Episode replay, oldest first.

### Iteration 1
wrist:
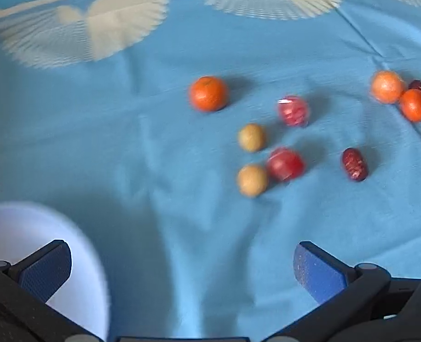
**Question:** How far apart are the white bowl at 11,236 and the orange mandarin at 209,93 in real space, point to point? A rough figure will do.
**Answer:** Roughly 235mm.

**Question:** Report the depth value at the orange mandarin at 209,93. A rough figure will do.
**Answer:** Roughly 338mm.


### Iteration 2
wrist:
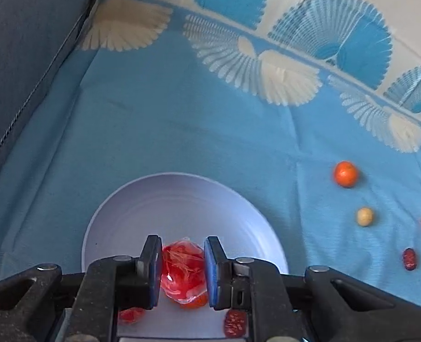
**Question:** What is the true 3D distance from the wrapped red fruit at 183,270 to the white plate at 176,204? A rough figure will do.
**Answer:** Roughly 85mm.

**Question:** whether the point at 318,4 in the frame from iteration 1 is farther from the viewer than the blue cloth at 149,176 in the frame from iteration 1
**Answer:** Yes.

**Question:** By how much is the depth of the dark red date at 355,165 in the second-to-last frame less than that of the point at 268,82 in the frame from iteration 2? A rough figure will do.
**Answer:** 265mm.

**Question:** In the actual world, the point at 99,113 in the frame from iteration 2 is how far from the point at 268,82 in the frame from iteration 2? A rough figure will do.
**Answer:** Roughly 300mm.

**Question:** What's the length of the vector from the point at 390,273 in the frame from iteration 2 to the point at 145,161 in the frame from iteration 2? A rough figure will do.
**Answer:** Roughly 360mm.

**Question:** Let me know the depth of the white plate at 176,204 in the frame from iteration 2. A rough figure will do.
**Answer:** Roughly 348mm.

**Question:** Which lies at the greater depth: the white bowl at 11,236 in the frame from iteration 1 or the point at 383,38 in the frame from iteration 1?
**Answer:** The point at 383,38 in the frame from iteration 1.

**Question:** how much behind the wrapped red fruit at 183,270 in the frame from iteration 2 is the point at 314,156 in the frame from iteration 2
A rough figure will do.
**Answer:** Roughly 213mm.

